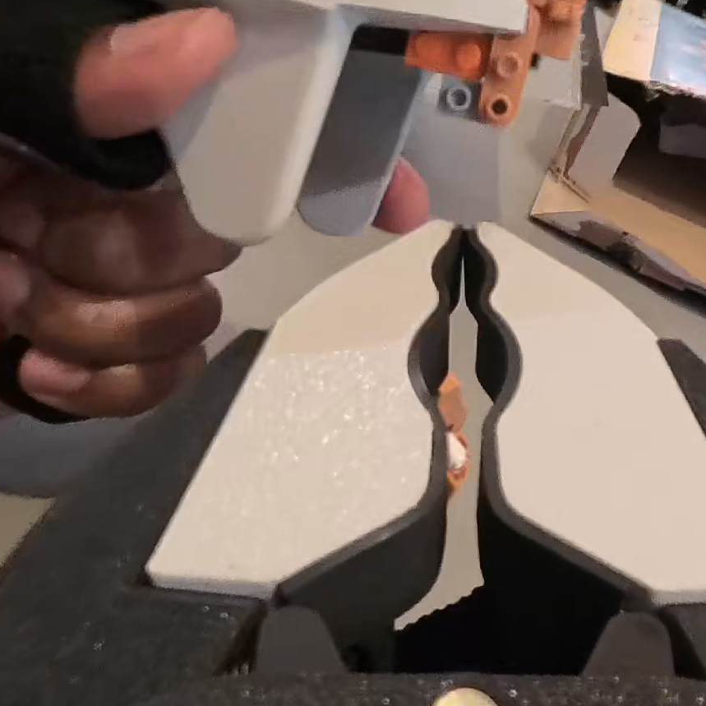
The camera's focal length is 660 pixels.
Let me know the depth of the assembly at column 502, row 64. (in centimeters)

Looks like 11.8 centimeters.

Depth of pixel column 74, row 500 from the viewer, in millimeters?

That's 80 millimeters.

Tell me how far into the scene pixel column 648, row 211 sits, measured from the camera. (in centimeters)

It's about 41.2 centimeters away.

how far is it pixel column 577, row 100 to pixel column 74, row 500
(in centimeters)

Close to 27.7 centimeters.

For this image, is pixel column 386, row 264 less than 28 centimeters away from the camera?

yes

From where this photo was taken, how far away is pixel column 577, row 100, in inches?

Close to 11.1 inches.

